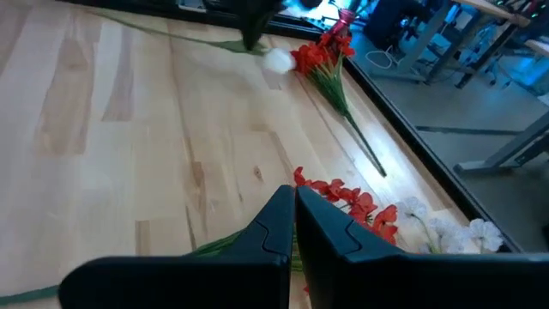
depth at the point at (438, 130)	2.333 meters
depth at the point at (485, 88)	3.396 meters
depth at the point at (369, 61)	2.864 meters
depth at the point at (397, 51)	3.207 meters
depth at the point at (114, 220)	0.235 meters
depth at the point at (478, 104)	2.989 meters
